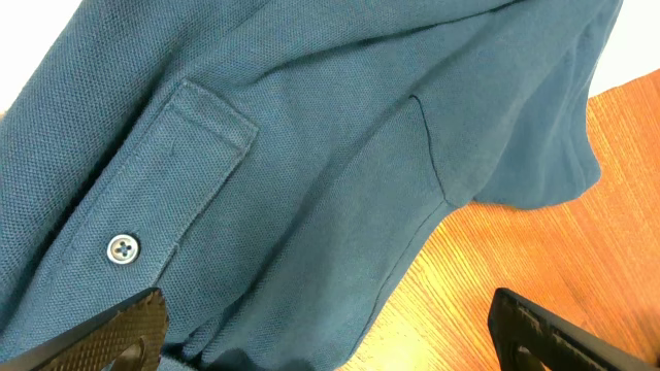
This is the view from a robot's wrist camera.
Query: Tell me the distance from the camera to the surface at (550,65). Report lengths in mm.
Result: 203
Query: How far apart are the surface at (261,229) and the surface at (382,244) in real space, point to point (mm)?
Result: 75
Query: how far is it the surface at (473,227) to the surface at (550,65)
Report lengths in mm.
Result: 115
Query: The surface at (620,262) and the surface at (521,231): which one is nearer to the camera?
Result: surface at (521,231)
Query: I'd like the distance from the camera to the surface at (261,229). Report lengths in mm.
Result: 148
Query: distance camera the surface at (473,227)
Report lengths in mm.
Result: 241
